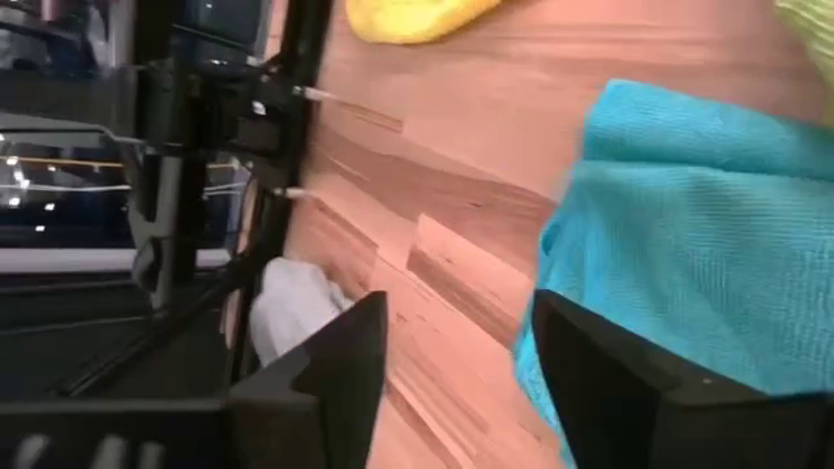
With the gripper as reference, the teal towel located at x=687, y=246 sits to the right.
To be aimed dead at the yellow towel located at x=398, y=21, I should move in my camera view up.
The gripper's remaining advance to be level with the teal towel located at x=687, y=246 is 0.05 meters.
